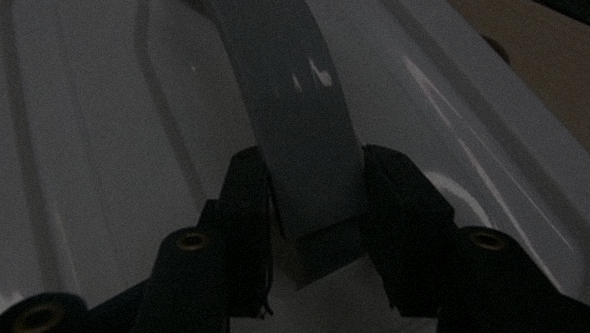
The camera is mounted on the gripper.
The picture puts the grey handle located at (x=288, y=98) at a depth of 9.9 centimetres.
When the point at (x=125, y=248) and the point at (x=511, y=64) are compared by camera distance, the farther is the point at (x=511, y=64).
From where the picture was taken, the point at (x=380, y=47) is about 21.4 centimetres away.
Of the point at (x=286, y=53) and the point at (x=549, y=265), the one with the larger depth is the point at (x=549, y=265).
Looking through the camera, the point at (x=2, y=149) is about 17.4 centimetres away.
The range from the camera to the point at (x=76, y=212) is 17.2 centimetres.
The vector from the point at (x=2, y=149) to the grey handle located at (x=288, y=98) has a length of 15.3 centimetres.
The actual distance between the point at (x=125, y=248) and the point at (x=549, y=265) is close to 17.7 centimetres.
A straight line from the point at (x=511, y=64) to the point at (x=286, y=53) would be 26.2 centimetres long.
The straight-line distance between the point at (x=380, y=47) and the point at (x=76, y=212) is 17.3 centimetres.
